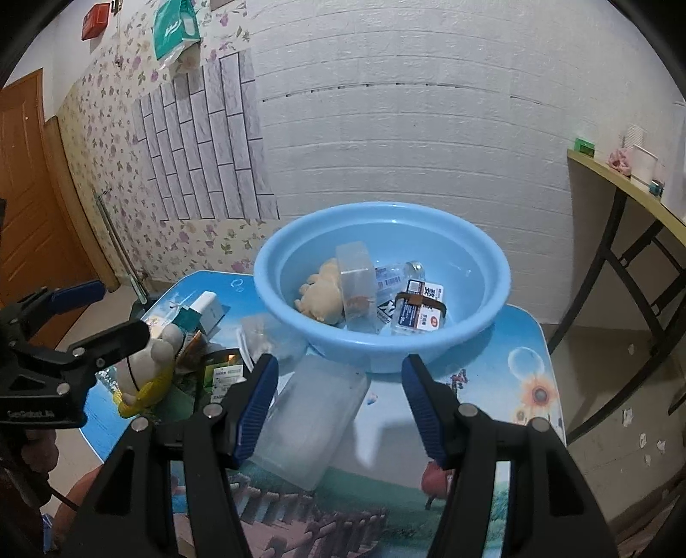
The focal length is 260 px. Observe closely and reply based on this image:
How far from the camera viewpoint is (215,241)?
38.57 inches

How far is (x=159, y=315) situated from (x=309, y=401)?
306 mm

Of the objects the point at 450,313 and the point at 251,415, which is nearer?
the point at 251,415

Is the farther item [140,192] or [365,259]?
[140,192]

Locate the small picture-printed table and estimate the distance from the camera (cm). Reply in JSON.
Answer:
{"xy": [528, 344], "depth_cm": 24.7}

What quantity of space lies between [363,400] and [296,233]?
0.203 metres

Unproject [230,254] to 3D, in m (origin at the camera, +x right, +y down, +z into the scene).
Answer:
(-0.447, -0.145, 1.005)

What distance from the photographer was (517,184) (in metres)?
0.557

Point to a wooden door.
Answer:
(30, 193)

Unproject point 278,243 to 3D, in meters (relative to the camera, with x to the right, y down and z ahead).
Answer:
(-0.069, -0.051, 0.282)

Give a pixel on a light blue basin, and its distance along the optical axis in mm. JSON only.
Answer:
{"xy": [386, 348], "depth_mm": 157}

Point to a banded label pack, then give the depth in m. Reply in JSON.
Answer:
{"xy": [420, 313], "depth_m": 0.264}

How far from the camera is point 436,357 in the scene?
9.12 inches

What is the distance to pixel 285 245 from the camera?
29.6 centimetres

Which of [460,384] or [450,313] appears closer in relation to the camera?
[460,384]

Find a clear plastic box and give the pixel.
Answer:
(309, 421)

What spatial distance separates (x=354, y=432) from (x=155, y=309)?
0.367m

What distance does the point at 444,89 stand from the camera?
46.5 cm

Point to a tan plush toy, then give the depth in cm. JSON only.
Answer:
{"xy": [320, 296], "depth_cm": 27.6}

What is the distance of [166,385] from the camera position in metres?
0.213

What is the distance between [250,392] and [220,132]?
872mm

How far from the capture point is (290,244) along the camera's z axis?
30.5 centimetres

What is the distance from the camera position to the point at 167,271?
121.0 centimetres
